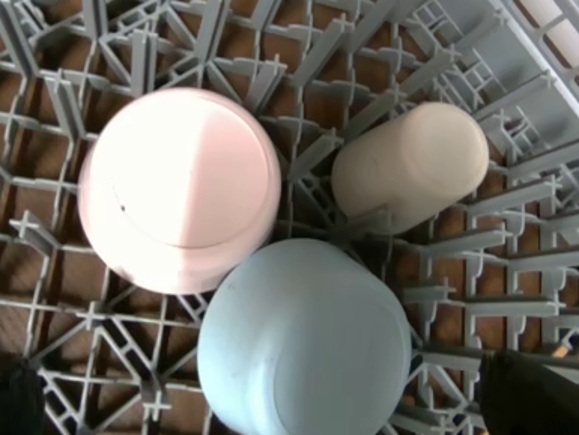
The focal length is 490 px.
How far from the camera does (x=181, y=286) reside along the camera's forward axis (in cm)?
26.0

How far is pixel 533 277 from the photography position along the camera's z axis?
0.400 m

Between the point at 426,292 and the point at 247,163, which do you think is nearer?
the point at 247,163

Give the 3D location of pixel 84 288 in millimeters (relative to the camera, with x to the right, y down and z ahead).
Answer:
(-133, 46, 308)

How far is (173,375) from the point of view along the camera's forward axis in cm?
31.1

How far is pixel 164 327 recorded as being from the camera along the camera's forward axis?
0.313m

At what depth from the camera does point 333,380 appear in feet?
0.802

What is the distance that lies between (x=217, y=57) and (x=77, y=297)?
189 millimetres

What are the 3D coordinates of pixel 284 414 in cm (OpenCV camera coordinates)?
(-0.3, 9.4, 23.5)

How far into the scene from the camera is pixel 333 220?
1.177 feet

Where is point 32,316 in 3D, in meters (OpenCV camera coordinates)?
(-0.157, 0.061, 0.287)

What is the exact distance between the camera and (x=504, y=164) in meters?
0.425

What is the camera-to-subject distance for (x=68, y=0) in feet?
1.086

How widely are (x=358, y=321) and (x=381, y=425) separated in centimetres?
6.1

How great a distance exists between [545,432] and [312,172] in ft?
0.968

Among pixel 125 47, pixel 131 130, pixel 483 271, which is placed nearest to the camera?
pixel 131 130

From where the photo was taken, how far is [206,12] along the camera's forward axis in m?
0.293

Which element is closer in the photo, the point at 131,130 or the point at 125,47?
the point at 131,130

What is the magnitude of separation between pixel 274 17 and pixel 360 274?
226 mm

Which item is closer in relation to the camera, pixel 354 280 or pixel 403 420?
pixel 354 280

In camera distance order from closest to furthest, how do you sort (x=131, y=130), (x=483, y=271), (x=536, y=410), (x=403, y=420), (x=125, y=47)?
(x=536, y=410) → (x=131, y=130) → (x=403, y=420) → (x=125, y=47) → (x=483, y=271)

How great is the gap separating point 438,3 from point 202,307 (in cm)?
32.0

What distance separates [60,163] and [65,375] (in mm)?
137
